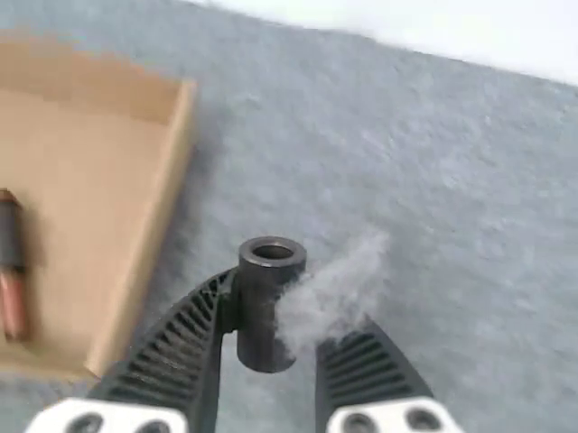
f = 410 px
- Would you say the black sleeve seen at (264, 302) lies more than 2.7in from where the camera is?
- Yep.
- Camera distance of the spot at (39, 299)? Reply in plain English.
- The spot at (39, 299) has a depth from the camera of 9.7in.
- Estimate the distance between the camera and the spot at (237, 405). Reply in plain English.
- In camera coordinates, the spot at (237, 405) has a depth of 9.3in.
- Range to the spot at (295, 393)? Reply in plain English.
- The spot at (295, 393) is at a depth of 9.7in.
